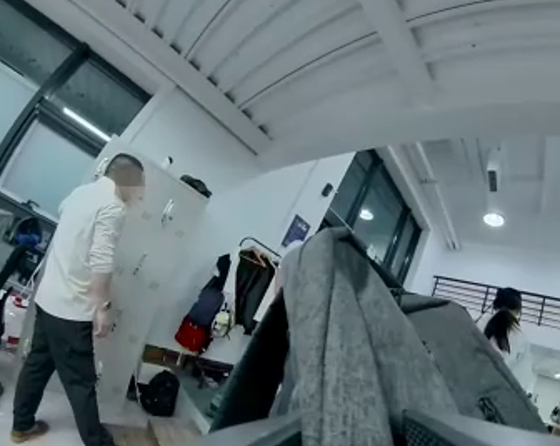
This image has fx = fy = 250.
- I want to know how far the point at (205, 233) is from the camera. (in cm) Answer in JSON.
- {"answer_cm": 282}
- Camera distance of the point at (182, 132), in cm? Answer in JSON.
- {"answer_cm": 266}
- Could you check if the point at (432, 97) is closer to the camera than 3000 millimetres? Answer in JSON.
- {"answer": true}
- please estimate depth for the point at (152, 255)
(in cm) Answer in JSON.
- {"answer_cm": 216}
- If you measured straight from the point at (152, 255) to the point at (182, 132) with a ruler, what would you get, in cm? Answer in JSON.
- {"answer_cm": 126}
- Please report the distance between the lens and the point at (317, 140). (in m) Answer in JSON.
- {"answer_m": 2.33}
